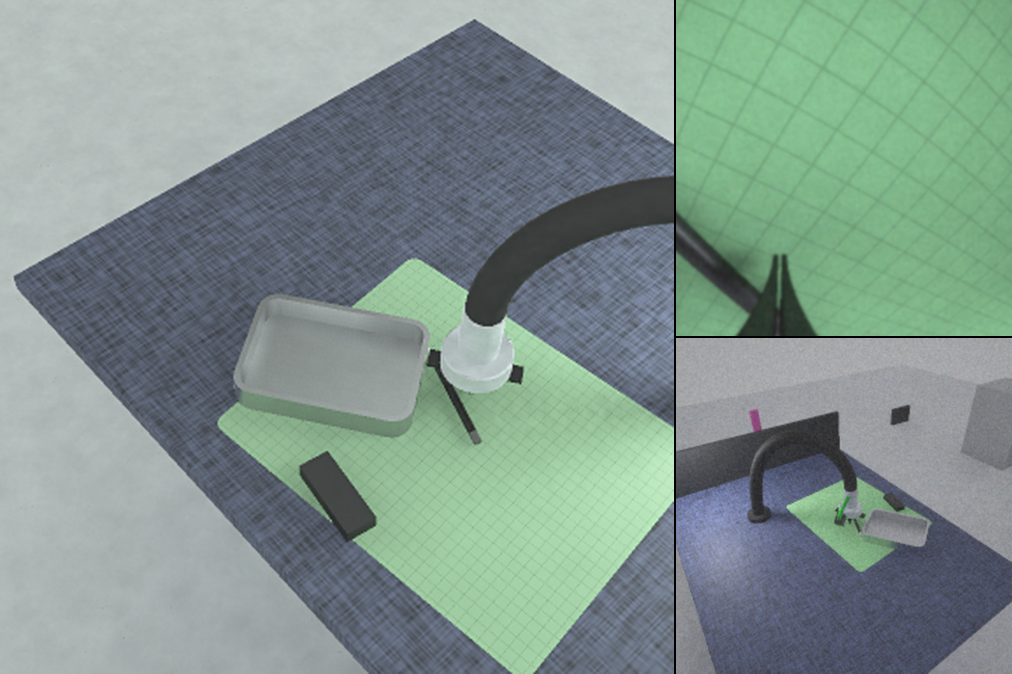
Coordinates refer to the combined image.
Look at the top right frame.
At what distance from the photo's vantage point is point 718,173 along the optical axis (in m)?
0.095

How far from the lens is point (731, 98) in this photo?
8.4 cm

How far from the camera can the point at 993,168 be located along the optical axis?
11.3cm

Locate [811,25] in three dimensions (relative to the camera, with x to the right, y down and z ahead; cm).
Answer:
(-0.7, -3.8, 7.9)

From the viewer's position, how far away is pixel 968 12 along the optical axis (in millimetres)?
84

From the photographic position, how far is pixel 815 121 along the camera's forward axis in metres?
0.093

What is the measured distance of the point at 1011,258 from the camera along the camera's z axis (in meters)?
0.144

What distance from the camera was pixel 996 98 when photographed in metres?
0.099

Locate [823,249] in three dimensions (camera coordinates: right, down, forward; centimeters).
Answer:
(-0.7, 3.1, 11.8)

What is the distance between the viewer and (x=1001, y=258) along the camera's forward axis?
14.2cm
